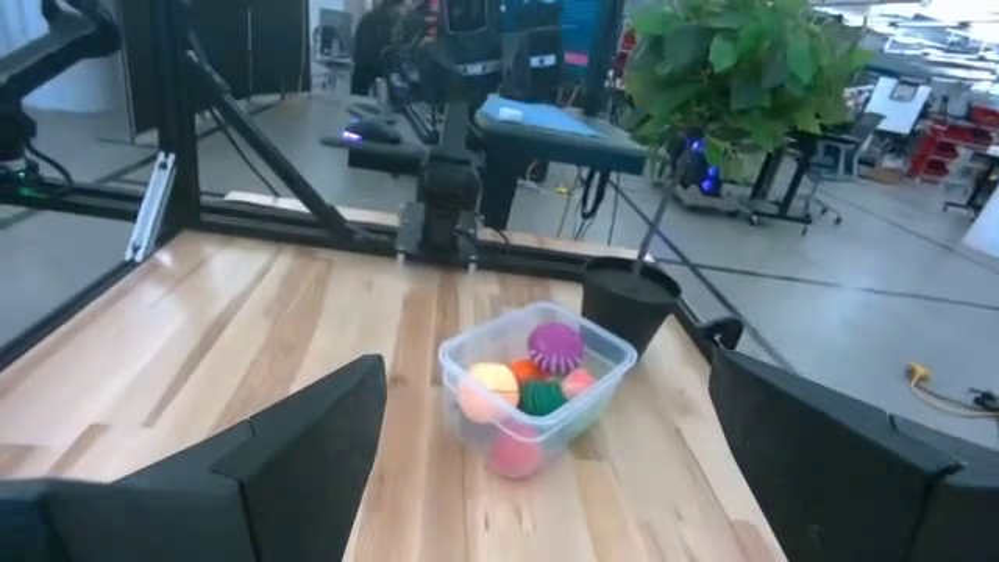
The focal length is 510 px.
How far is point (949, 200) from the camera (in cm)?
543.4
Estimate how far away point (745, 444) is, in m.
0.094
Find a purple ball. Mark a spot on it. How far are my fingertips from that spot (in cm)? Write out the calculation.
Where the fingertips would meet: at (550, 370), depth ~ 10.9 cm
Purple ball: at (553, 341), depth ~ 49.7 cm
Ahead = object depth - fingertip depth = 49.7 - 10.9 = 38.8 cm
Right of the fingertips ~ 4.1 cm
Down from the fingertips ~ 3.8 cm
Total distance = sqrt(ahead**2 + right**2 + down**2) = sqrt(38.8**2 + 4.1**2 + 3.8**2) = 39.2 cm
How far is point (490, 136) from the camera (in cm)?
108.1
